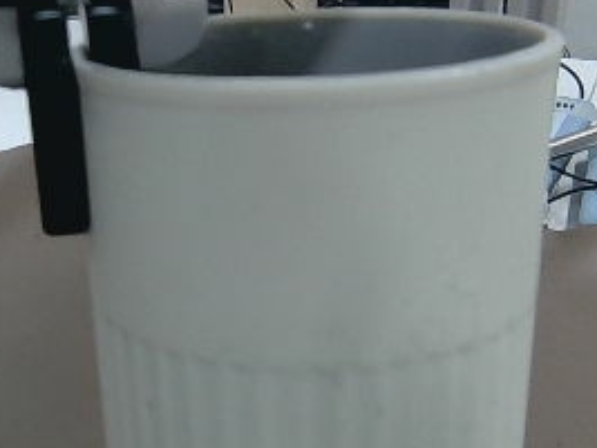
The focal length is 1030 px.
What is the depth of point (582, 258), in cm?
62.7
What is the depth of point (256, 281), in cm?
17.1
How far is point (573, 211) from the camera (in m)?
0.87
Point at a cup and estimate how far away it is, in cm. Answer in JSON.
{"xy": [318, 191], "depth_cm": 16.3}
